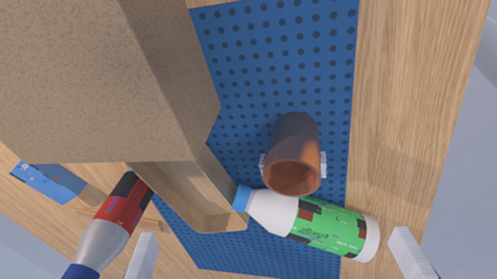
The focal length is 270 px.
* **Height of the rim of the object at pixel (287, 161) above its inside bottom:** 60 mm
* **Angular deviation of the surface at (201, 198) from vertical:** 90°
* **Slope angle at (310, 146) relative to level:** 89°
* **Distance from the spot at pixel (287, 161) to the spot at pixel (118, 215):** 187 mm
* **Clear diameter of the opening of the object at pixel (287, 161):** 41 mm
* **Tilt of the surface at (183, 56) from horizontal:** 90°
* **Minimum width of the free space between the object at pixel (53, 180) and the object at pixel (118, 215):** 92 mm
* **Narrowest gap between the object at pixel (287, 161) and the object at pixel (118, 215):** 166 mm
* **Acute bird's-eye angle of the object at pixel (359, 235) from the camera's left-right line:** 16°
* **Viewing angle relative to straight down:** 43°
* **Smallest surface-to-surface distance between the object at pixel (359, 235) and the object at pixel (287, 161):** 52 mm
